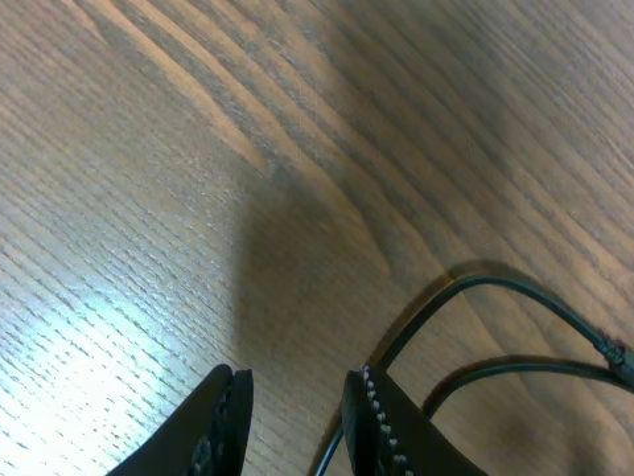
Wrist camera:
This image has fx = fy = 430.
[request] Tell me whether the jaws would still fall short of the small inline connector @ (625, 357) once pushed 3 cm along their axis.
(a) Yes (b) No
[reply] (a) Yes
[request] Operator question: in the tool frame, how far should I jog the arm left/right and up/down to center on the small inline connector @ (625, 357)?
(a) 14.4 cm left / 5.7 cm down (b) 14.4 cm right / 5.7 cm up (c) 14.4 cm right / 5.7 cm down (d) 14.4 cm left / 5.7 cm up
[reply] (c) 14.4 cm right / 5.7 cm down
